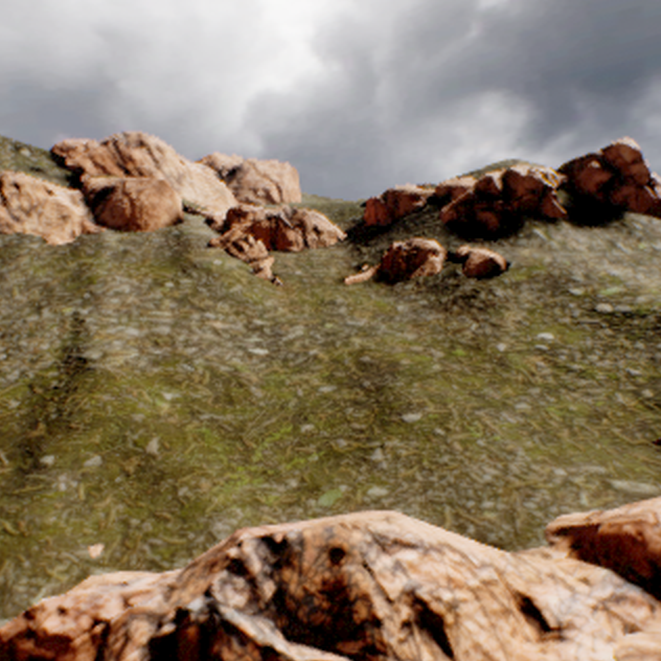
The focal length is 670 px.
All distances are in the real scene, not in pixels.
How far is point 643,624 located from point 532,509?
25.5 feet

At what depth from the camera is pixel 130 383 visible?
4308cm

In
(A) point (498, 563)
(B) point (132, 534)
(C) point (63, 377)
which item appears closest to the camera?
(A) point (498, 563)

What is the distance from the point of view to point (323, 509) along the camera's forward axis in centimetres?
3238

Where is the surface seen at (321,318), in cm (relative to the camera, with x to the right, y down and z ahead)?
(-90, -81, 5521)

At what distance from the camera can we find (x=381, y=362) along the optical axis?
46718mm

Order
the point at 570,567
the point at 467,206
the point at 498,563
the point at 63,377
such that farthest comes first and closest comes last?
the point at 467,206
the point at 63,377
the point at 570,567
the point at 498,563

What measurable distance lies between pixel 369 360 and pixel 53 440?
2143 centimetres

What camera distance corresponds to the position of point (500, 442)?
1430 inches

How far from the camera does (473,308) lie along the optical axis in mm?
53541

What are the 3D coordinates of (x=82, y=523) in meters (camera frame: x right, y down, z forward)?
(-12.26, 9.58, 31.87)

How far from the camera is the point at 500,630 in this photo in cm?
2092

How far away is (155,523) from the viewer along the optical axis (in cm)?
3173

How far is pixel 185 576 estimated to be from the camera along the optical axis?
22.5 meters

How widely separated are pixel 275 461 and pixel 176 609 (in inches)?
655

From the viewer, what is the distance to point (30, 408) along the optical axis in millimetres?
41387

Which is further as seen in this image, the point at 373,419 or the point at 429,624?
the point at 373,419

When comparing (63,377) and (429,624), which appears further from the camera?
(63,377)

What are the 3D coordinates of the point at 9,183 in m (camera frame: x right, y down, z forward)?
(-34.47, -15.61, 70.96)

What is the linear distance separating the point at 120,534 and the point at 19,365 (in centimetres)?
2077

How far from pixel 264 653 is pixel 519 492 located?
17644mm

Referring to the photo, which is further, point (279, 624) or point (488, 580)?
point (488, 580)

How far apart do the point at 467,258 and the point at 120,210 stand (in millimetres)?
36904
